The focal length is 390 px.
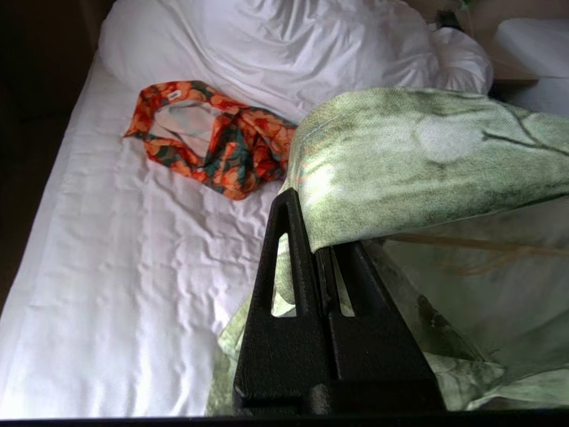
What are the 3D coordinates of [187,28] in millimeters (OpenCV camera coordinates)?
(-243, -459, 941)

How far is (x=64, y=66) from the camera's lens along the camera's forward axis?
5.369 ft

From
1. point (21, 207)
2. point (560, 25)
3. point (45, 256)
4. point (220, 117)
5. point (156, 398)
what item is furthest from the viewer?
point (560, 25)

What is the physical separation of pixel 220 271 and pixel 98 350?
0.784ft

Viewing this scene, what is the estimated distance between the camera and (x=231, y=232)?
77.6 centimetres

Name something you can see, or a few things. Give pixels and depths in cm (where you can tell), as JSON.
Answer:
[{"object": "orange-and-teal floral garment", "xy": [210, 139], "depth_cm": 84.9}, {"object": "shirt", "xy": [453, 153]}]

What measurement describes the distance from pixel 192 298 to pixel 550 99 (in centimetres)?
162.5

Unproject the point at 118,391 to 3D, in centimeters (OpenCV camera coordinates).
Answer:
(-24.7, 26.3, 54.7)

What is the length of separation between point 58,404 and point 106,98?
780 millimetres

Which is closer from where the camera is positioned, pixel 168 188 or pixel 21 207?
pixel 168 188

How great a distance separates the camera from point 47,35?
1.539 m

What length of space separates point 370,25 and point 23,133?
5.231ft

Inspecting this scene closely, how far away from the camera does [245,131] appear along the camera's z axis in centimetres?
83.1

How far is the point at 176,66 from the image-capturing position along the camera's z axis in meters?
0.946

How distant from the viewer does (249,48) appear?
86.9 centimetres

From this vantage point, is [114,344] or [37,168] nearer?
[114,344]

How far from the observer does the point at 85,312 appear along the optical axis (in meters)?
0.620

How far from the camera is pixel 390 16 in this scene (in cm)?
92.1
